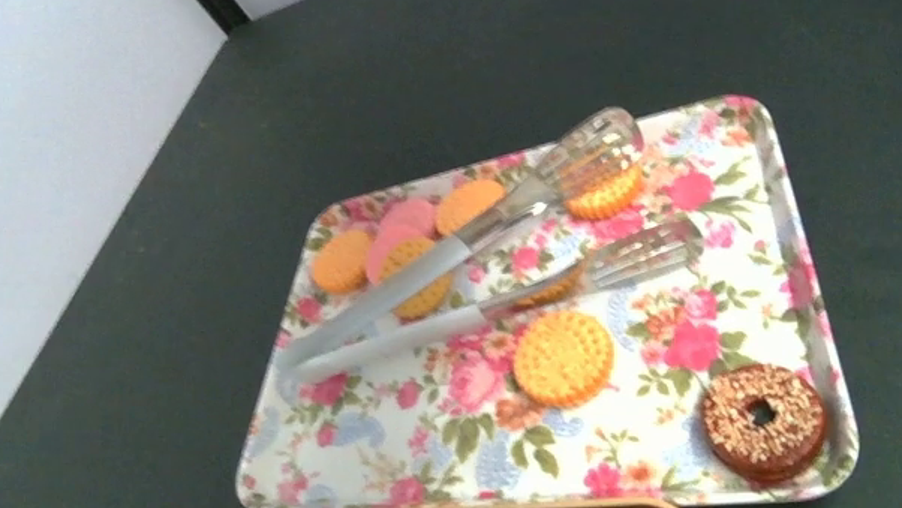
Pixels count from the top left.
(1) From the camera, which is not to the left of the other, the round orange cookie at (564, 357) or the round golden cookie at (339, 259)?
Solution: the round orange cookie
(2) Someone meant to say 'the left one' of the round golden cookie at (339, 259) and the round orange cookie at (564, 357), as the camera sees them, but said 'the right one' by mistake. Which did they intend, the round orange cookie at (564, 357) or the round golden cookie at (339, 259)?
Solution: the round golden cookie
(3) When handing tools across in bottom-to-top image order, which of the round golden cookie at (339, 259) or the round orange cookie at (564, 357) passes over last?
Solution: the round golden cookie
